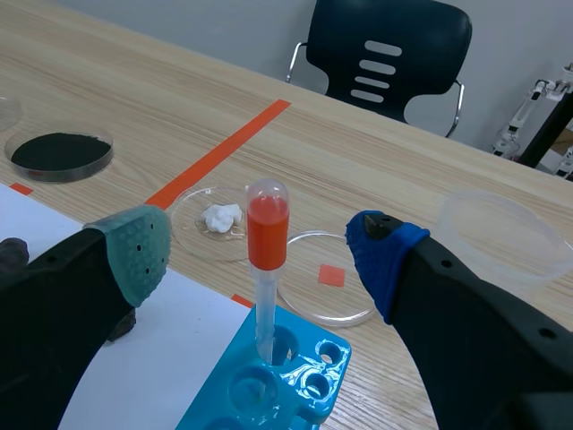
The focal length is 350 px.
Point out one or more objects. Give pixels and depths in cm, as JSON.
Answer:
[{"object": "blue rack", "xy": [300, 381], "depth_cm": 14.7}]

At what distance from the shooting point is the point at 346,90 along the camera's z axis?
3.740 ft

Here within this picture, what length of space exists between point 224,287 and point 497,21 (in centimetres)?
140.4

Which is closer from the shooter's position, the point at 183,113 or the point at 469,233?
the point at 469,233

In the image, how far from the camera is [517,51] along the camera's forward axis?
50.38 inches

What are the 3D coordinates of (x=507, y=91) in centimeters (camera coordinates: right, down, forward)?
(86.9, -49.0, 139.9)

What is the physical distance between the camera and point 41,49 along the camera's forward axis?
1.618 ft

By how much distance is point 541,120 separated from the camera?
146.9 centimetres

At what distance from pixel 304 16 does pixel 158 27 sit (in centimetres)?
44.4

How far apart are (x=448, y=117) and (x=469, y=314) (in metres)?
1.315

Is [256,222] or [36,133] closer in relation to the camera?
[256,222]

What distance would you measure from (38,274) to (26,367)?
0.78 inches

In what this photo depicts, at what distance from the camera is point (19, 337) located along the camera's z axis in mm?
73

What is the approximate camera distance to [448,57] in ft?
3.204

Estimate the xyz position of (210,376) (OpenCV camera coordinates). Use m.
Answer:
(-0.033, 0.067, 0.142)

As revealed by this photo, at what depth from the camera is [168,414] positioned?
0.193 m

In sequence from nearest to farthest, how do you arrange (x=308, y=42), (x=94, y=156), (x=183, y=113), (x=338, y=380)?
(x=338, y=380) < (x=94, y=156) < (x=183, y=113) < (x=308, y=42)

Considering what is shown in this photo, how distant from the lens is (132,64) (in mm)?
511
